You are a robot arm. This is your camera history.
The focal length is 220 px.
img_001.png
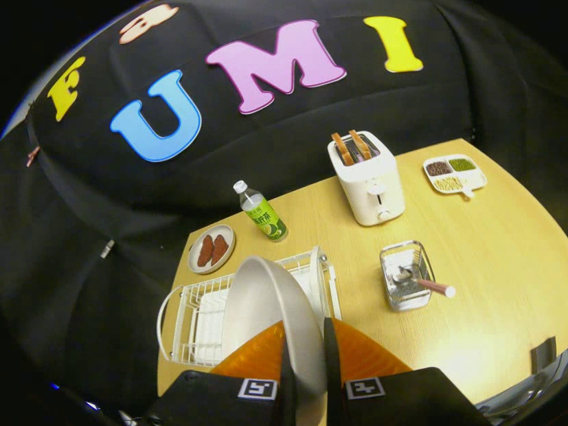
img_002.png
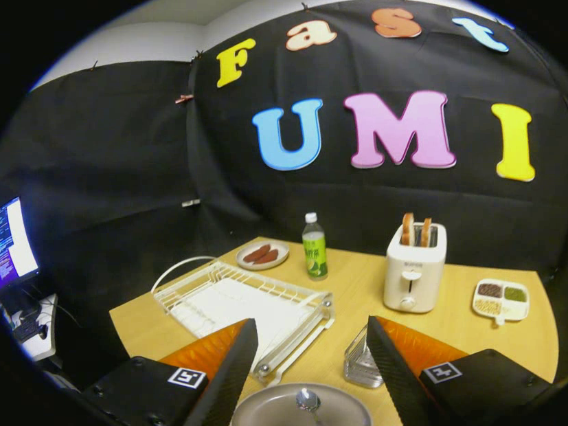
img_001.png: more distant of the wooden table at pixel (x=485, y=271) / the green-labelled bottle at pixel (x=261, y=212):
the green-labelled bottle
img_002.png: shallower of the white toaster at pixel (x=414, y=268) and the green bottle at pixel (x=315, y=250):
the white toaster
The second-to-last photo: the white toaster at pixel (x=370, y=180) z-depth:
40 cm
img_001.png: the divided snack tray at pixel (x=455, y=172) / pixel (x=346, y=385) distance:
64 cm
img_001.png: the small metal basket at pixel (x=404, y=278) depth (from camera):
34 cm
